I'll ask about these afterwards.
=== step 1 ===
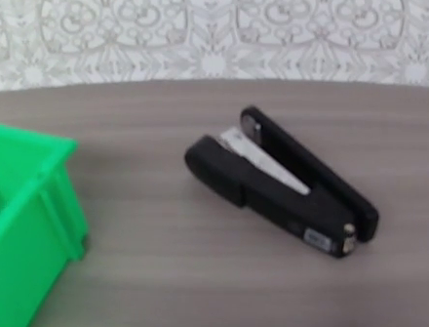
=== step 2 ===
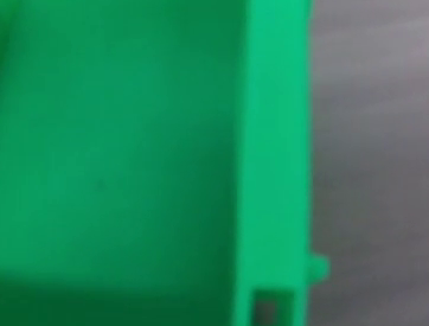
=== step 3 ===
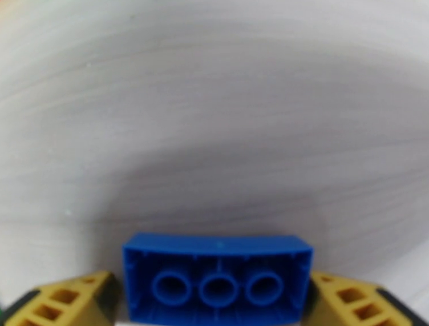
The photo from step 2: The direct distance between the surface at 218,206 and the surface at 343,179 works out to 0.04 meters.
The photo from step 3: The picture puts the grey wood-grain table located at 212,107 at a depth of 0.09 meters.
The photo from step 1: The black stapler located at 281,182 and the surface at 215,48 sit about 0.24 meters from each other.
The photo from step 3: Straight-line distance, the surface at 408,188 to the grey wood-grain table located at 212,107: 0.11 meters.
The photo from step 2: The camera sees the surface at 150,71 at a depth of 0.17 meters.
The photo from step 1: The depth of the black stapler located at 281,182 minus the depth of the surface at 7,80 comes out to -0.23 meters.
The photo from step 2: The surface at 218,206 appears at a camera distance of 0.15 meters.
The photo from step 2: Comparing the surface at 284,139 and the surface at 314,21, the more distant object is the surface at 314,21.
